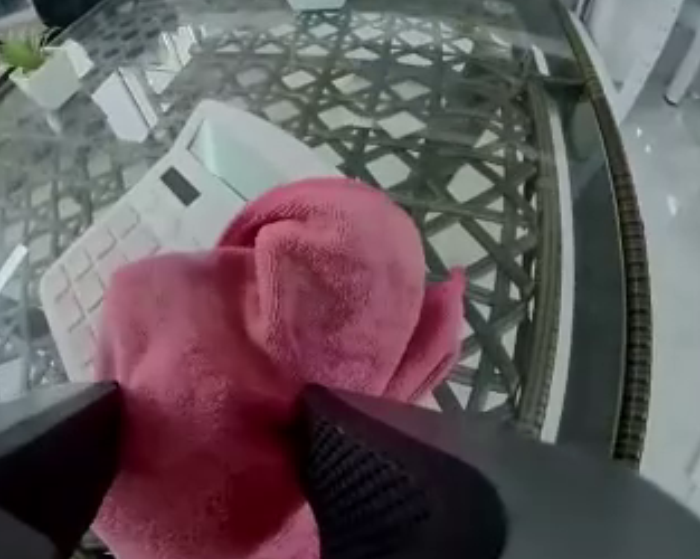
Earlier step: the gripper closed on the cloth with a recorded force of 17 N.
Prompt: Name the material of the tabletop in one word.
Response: Glass

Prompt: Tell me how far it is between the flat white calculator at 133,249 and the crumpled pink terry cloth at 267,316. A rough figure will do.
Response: 9cm

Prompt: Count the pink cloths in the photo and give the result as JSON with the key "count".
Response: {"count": 1}

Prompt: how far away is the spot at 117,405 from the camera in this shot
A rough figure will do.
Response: 7cm

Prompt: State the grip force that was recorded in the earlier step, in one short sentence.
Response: The recorded grip force was 17 N.

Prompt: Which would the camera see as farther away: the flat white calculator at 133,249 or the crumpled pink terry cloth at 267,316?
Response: the flat white calculator

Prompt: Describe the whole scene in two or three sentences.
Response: A dark two-jawed gripper holds a crumpled pink cloth over a white calculator. The calculator lies on a glass-topped table with a woven lattice beneath the glass. A small green plant in a white pot stands toward the upper left, and a pale, shiny floor is visible on the right.

